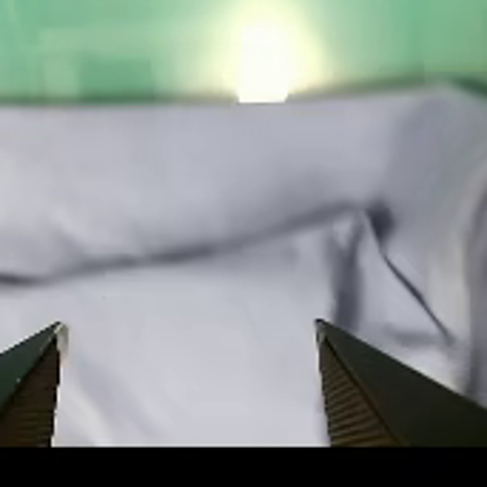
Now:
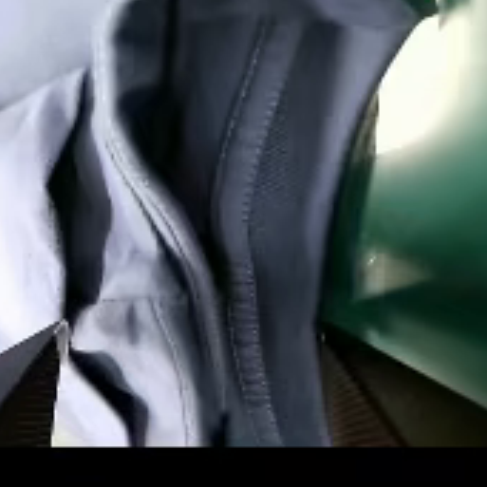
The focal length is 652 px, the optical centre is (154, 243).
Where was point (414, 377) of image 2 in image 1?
on the gripper
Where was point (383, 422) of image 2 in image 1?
on the gripper
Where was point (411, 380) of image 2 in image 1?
on the gripper
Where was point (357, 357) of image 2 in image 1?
on the gripper
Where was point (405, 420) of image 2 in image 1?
on the gripper
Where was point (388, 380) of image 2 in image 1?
on the gripper
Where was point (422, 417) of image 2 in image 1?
on the gripper
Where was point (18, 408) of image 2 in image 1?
on the gripper
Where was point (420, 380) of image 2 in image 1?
on the gripper
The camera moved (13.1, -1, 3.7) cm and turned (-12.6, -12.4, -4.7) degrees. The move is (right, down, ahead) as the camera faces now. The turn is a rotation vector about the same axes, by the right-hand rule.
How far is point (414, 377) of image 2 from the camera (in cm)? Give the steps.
Same point in image 1: it moves with the camera, so can't triangulate
Estimated depth ≈ 13.3 cm
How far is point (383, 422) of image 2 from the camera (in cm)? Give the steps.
Same point in image 1: it moves with the camera, so can't triangulate
Estimated depth ≈ 12.9 cm
